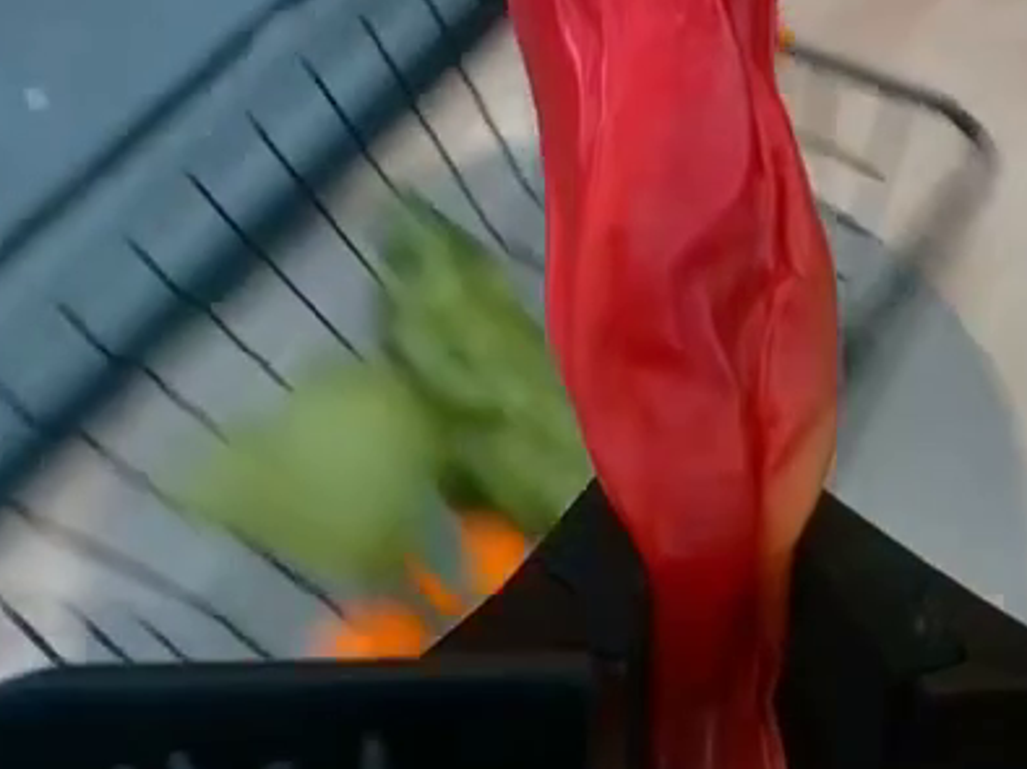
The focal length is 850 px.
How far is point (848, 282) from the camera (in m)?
0.394
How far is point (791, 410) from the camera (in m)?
0.081
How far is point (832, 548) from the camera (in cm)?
7.8
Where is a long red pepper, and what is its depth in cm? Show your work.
Position in the image: (689, 254)
Edge pixels: (562, 363), (837, 333)
Apparent size = √((837 − 562)² + (363 − 333)²) = 277 px
Physical size ≈ 2.8 cm
Distance from the camera = focal length × physical size ÷ apparent size = 850 × 2.8 ÷ 277 = 8.6 cm
